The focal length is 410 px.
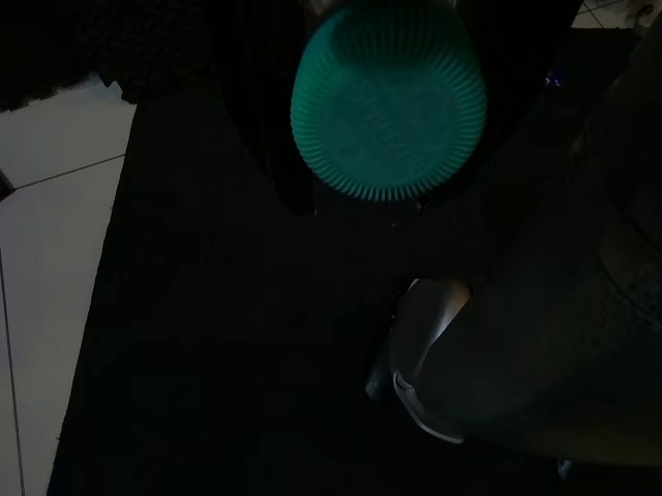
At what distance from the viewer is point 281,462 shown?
523mm

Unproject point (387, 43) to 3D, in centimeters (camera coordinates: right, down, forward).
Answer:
(0.8, -3.2, 6.1)

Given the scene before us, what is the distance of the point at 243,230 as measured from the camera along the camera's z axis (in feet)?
2.125

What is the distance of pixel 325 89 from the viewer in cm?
6.5

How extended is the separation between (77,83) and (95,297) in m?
0.441

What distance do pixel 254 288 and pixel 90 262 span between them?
0.881 feet

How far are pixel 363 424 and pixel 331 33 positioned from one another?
53.8cm

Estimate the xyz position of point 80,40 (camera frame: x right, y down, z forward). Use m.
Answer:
(-0.414, -0.355, 0.669)

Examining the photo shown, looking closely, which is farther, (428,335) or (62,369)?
(62,369)

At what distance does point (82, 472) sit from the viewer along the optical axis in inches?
20.81

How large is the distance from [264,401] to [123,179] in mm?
441

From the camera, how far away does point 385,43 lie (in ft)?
0.200

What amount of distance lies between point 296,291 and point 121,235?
0.301 metres

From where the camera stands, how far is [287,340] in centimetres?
57.9

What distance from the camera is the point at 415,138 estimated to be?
0.069 meters

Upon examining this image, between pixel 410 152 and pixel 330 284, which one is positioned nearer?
pixel 410 152

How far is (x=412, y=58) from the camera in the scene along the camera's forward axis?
0.203ft

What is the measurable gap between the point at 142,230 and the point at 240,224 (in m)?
0.159

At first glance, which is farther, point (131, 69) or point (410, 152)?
point (131, 69)

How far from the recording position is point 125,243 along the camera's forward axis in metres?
0.648

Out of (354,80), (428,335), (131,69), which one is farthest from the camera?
(131,69)

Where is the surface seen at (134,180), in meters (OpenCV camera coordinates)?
(-0.332, -0.127, 0.690)

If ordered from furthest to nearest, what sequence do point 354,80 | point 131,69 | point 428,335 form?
1. point 131,69
2. point 428,335
3. point 354,80
